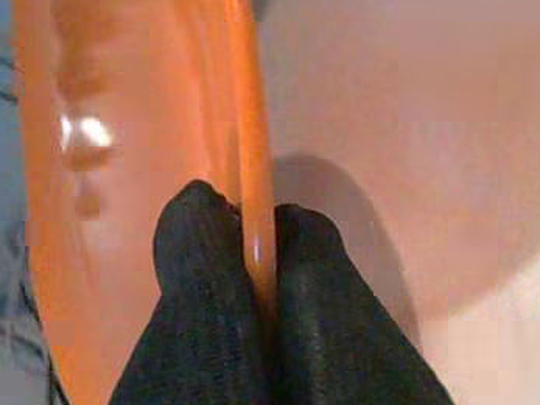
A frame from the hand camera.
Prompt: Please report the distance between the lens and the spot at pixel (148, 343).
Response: 0.068 meters, roughly.

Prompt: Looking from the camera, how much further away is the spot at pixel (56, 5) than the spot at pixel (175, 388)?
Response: 0.143 meters farther.

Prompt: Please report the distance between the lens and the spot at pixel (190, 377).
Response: That's 0.061 meters.

